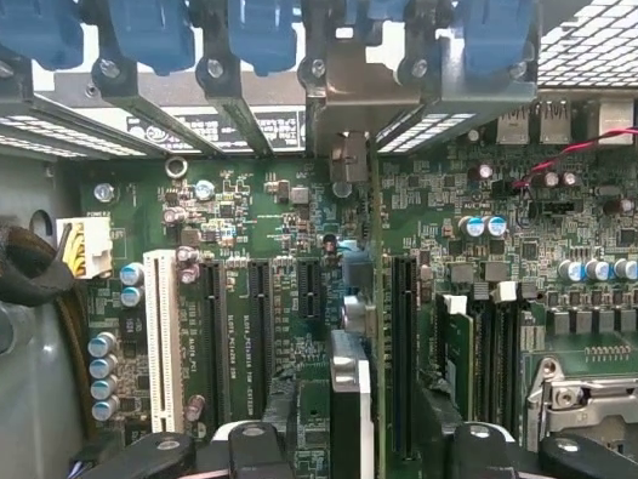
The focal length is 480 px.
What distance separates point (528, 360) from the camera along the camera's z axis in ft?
0.70

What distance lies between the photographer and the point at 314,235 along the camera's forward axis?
20.6cm

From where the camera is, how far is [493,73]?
95mm

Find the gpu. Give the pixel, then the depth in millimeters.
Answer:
[352,426], 140 millimeters

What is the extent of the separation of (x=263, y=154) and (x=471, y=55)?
12.1cm

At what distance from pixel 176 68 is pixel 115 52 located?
14 millimetres

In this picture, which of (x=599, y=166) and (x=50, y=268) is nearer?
(x=50, y=268)

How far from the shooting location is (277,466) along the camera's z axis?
89mm

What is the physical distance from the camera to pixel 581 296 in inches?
8.29

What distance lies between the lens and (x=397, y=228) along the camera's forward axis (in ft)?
0.68

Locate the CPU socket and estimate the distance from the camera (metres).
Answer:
(607,389), 0.210 metres

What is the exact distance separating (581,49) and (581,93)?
0.05 meters

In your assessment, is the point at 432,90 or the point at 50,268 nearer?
the point at 432,90

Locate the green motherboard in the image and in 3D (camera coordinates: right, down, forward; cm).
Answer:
(250, 215), at (-2.9, -1.0, 20.5)

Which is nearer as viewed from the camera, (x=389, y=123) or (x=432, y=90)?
(x=432, y=90)

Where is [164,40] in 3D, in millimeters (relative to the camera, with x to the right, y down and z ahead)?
(-27, -34, 83)

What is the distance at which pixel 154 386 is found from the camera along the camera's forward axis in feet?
0.64

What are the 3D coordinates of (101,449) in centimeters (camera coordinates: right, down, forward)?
(-8.8, 8.5, 19.3)

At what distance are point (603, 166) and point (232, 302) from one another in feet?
0.57

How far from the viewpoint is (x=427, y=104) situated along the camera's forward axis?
0.340ft
